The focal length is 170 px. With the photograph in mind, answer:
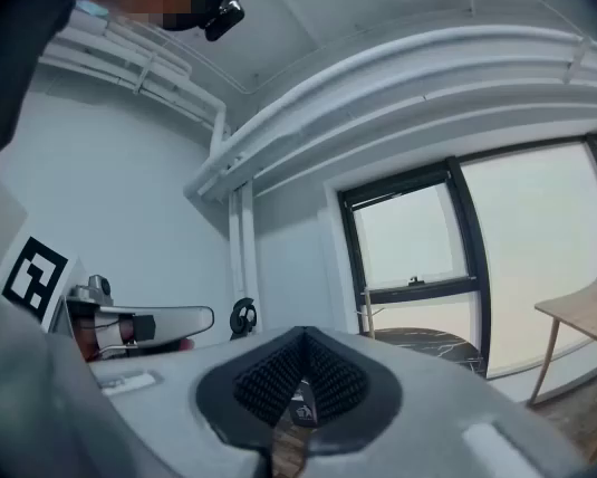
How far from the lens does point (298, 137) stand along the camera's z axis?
977 mm

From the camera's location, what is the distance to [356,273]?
127.1 cm

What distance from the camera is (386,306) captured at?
1.18 meters

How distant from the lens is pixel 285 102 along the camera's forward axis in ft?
2.44

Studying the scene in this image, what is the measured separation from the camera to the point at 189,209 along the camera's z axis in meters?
1.43

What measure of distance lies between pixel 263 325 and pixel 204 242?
956mm

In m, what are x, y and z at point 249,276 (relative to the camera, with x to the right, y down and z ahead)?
(-0.381, 0.289, 1.258)

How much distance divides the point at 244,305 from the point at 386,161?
125.1 centimetres

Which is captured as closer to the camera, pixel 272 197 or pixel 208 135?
pixel 272 197

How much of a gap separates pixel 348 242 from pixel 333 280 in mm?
386

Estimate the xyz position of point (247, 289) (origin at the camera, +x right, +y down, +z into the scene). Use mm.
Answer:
(-398, 391, 1241)

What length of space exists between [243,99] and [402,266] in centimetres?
233.2

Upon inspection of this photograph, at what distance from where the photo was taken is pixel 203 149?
1.65 meters

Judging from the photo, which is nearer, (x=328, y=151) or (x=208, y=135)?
(x=328, y=151)

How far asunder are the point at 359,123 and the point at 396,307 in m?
1.37

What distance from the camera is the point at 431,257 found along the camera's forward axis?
3.433 feet

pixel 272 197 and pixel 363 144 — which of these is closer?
pixel 363 144

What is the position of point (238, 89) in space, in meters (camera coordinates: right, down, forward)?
(-0.665, -1.605, 1.413)

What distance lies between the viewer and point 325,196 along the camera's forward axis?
1181 millimetres

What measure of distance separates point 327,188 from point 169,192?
139.4 cm

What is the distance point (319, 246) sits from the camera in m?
1.18

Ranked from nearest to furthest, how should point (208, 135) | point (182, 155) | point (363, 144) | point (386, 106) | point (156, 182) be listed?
point (386, 106)
point (363, 144)
point (156, 182)
point (182, 155)
point (208, 135)

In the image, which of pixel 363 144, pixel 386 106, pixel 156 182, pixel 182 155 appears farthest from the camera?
pixel 182 155
